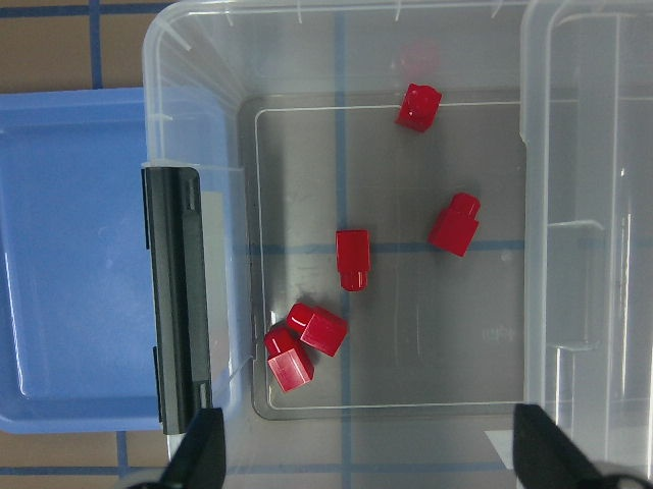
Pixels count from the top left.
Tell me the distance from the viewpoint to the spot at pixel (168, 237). 305 mm.
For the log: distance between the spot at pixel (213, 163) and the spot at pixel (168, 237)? 108 mm.
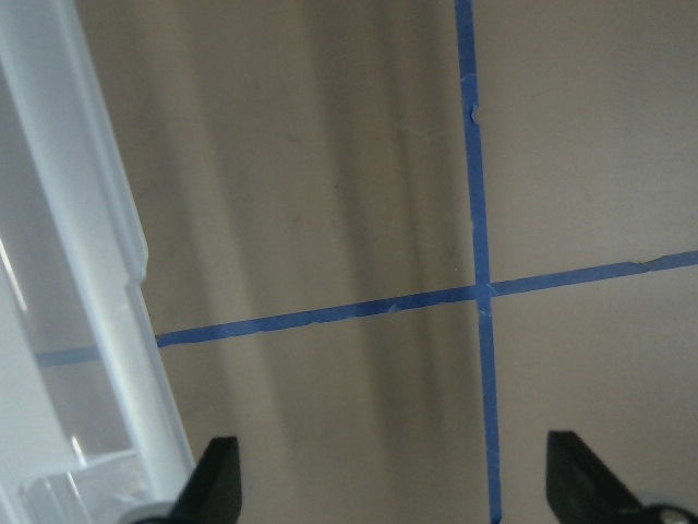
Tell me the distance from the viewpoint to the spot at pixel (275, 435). 358 mm.
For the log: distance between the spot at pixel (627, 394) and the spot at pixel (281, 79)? 329 mm.
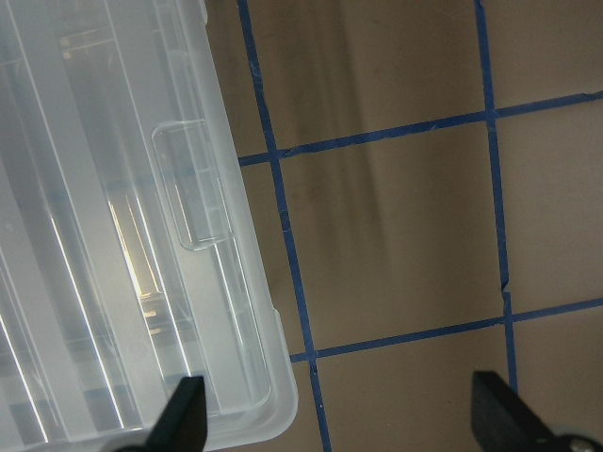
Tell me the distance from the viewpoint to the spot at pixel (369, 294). 510 mm.
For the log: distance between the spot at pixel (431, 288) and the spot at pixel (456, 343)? 78 mm.
